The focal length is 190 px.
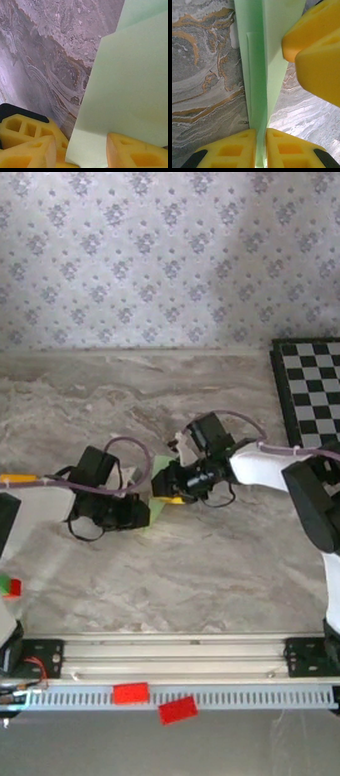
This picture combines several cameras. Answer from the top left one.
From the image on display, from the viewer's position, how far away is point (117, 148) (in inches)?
2.98

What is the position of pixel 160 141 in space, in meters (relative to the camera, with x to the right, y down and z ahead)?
(0.031, 0.024, 0.078)

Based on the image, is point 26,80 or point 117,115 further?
point 26,80

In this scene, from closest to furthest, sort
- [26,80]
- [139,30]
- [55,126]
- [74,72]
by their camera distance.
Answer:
[139,30], [74,72], [55,126], [26,80]

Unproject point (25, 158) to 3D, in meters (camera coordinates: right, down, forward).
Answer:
(-0.023, 0.029, 0.072)

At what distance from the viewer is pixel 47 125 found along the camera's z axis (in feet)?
0.47

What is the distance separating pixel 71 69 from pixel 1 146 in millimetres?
73

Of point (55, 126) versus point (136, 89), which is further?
point (55, 126)

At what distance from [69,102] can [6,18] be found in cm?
11.8

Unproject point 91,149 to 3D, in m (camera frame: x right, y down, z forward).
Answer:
(0.005, 0.037, 0.107)

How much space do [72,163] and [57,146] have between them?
16 millimetres

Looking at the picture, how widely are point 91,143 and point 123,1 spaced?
0.245ft

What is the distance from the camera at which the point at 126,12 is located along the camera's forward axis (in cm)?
7.3

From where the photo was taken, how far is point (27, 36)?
16.1cm

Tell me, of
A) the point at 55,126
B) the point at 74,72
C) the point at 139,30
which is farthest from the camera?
the point at 55,126

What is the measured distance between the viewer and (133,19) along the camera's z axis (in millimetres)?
71

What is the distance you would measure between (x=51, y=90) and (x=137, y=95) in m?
0.09

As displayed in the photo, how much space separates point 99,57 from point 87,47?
0.03m

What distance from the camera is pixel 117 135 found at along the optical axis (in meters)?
0.09

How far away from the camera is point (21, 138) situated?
0.416 ft

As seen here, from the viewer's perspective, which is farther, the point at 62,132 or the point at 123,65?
the point at 62,132

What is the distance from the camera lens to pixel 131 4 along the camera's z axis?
0.07m

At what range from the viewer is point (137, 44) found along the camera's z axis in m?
0.07
